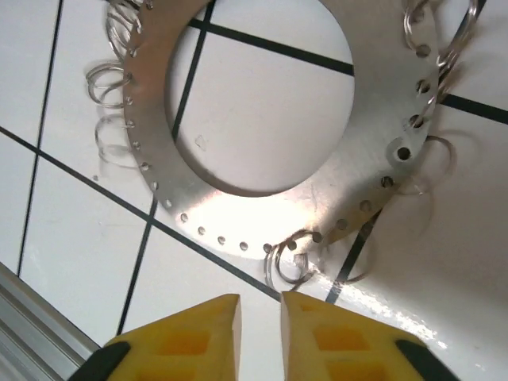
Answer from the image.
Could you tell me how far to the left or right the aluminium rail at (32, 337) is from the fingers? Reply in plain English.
6.6 inches left, more or less.
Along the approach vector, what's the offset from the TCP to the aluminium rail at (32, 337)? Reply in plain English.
Looks like 3.6 inches.
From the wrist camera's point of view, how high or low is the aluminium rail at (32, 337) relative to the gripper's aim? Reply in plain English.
It's 5.0 inches down.
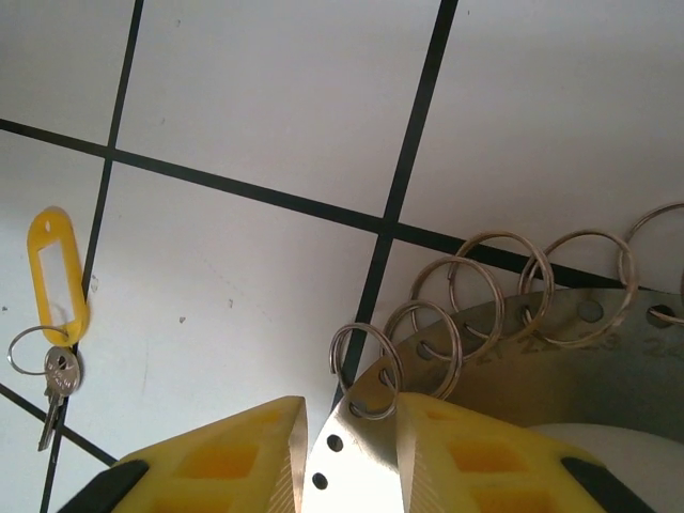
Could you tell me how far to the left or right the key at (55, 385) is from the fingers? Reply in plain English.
4.1 inches left, more or less.
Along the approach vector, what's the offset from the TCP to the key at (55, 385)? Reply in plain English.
Looks like 1.8 inches.
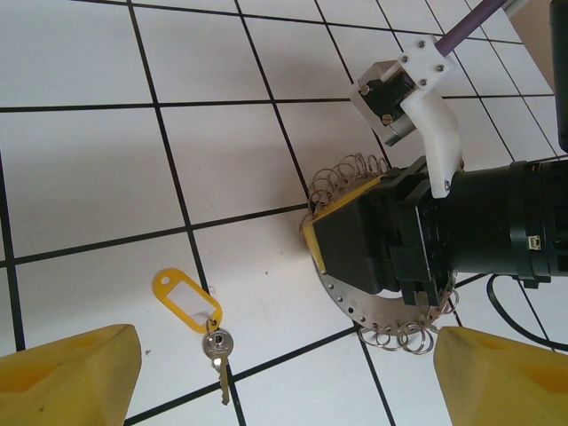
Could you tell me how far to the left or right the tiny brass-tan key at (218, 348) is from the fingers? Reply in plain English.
1.6 inches left, more or less.
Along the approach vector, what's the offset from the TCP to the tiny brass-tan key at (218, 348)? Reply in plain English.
Looks like 3.5 inches.
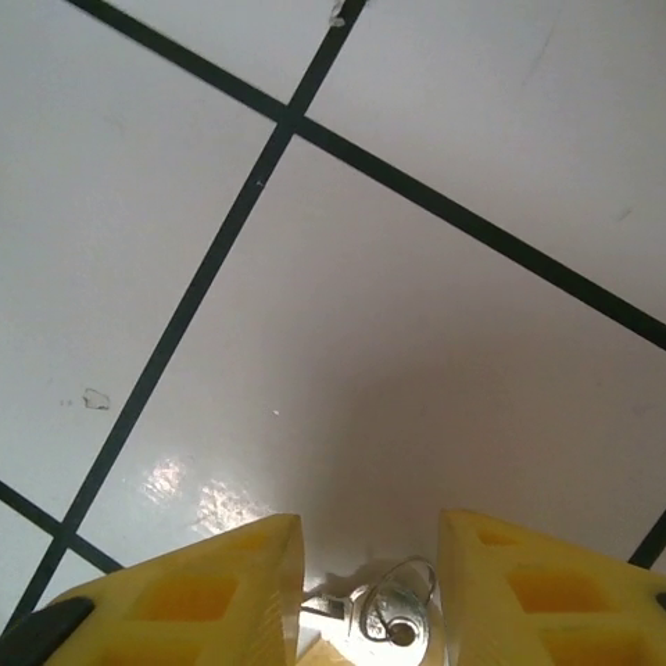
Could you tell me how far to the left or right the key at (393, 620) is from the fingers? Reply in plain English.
0.2 inches right, more or less.
